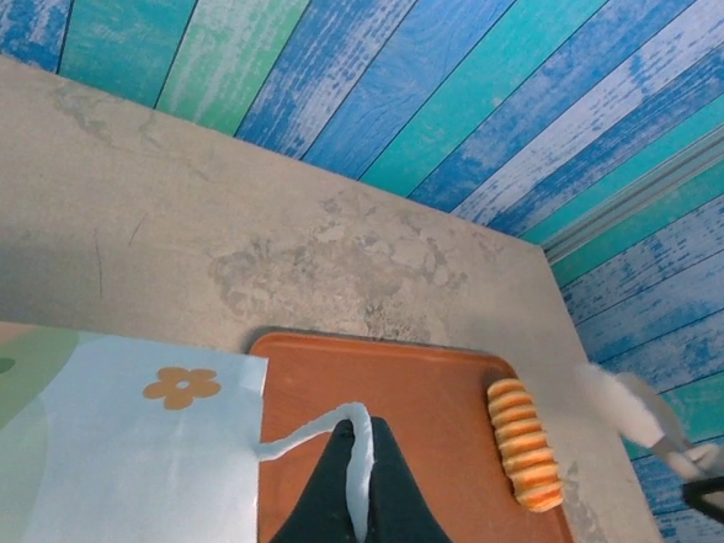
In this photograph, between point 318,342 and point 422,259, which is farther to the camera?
point 422,259

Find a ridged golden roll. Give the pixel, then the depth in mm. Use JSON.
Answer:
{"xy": [523, 442], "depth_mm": 528}

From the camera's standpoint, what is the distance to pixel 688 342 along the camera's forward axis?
0.73 m

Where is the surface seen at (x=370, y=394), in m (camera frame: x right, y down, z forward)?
(0.008, 0.124, 0.482)

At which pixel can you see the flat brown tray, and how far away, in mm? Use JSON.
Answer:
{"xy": [418, 394], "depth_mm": 520}

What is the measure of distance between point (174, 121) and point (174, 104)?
1.19 inches

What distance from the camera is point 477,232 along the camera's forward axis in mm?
791

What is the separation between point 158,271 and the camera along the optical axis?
417 mm

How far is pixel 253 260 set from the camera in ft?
1.59

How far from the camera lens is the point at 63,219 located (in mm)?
390

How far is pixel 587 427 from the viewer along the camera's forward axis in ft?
2.27

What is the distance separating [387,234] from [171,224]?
0.941ft

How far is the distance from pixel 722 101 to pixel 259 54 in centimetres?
65.7

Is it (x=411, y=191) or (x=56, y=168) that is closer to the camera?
(x=56, y=168)

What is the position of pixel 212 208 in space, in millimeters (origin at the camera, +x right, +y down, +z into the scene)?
(-153, -64, 489)

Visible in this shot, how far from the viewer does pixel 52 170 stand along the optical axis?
1.333 feet

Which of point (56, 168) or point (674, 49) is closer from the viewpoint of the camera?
point (56, 168)

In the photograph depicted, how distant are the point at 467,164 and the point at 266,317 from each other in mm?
408

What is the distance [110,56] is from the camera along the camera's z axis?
477mm
